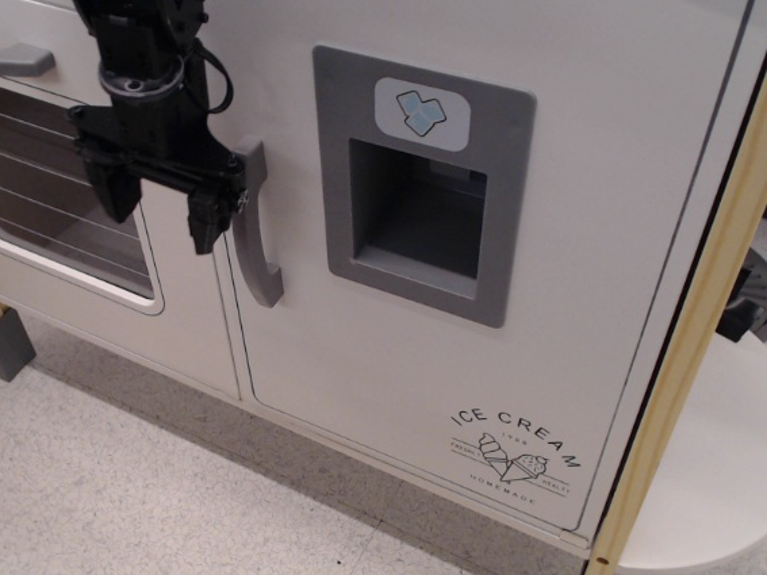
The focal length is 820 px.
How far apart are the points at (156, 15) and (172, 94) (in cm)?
3.7
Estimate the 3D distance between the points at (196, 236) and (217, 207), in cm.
2.8
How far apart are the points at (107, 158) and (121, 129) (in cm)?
3.5
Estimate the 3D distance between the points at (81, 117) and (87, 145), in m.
0.02
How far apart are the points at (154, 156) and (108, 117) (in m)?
0.04
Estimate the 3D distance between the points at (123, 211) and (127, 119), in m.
0.09
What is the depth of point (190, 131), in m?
0.43
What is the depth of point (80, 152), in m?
0.44
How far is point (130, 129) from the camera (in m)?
0.41
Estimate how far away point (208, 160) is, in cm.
42.0
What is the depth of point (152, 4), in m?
0.36
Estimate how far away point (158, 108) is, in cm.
38.9
